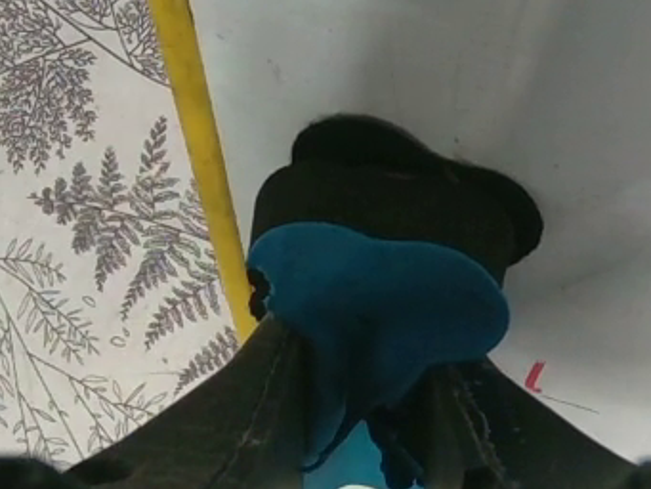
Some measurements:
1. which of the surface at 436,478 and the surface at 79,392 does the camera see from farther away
Measured from the camera, the farther of the surface at 436,478 and the surface at 79,392 is the surface at 79,392.
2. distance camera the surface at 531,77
The camera sees the surface at 531,77 at a depth of 102 mm.
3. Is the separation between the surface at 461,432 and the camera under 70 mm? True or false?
false
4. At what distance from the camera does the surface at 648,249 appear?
The surface at 648,249 has a depth from the camera of 120 mm.
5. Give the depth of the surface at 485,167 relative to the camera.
The z-distance from the camera to the surface at 485,167 is 115 mm.
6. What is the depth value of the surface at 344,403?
The distance between the lens and the surface at 344,403 is 123 mm.
